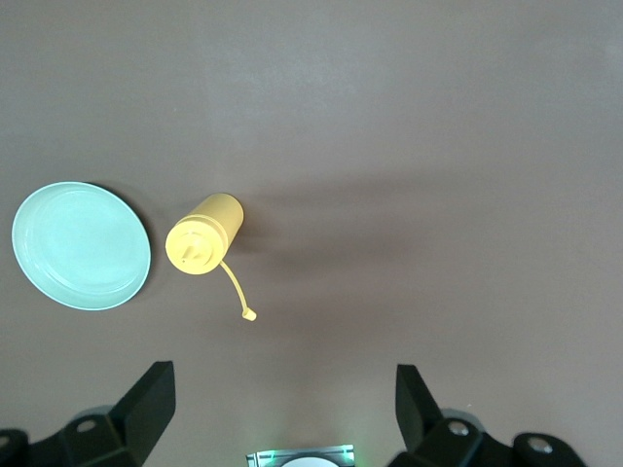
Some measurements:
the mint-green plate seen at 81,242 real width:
19.6 cm
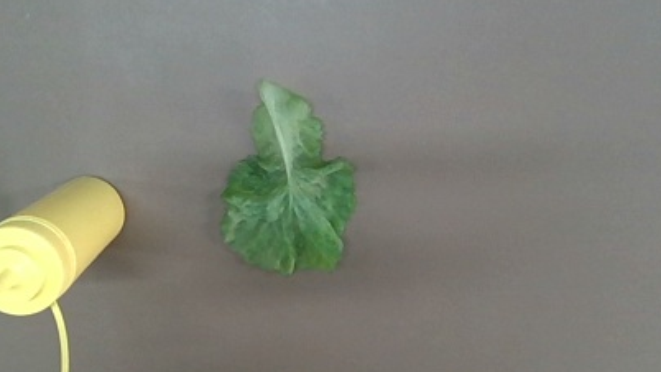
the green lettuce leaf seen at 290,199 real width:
11.0 cm
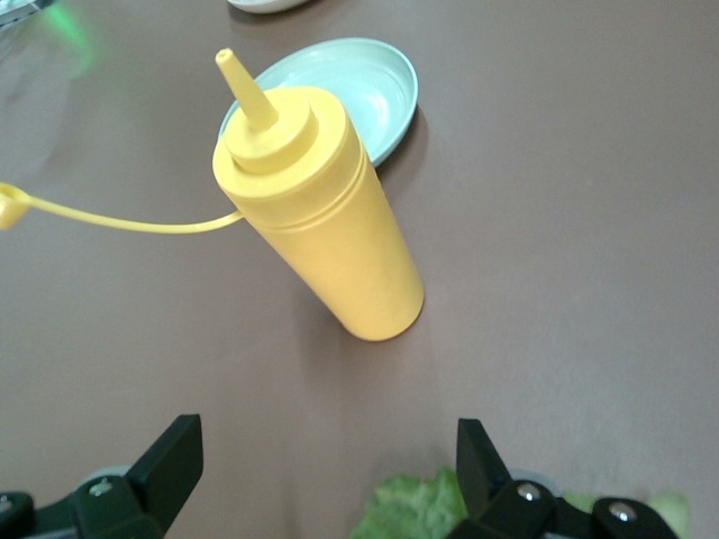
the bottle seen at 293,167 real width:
5.8 cm
